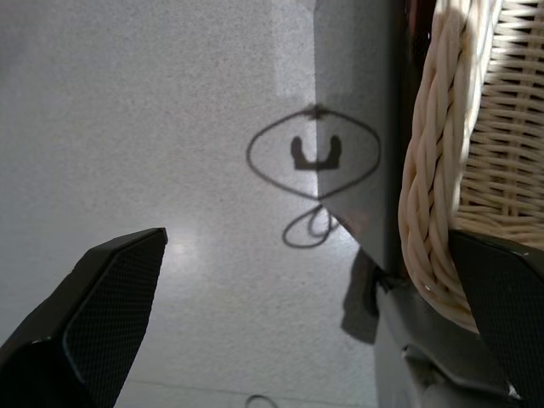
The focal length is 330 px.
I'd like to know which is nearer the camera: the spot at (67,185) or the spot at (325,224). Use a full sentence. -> Between the spot at (67,185) and the spot at (325,224), the lens is nearest to the spot at (325,224).
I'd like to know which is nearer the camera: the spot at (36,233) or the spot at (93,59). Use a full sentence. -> Between the spot at (36,233) and the spot at (93,59), the lens is nearest to the spot at (93,59).
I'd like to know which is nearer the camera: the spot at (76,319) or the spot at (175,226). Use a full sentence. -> Between the spot at (76,319) and the spot at (175,226), the lens is nearest to the spot at (76,319).
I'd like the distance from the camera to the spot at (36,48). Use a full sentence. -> Looking through the camera, the spot at (36,48) is about 0.579m away.
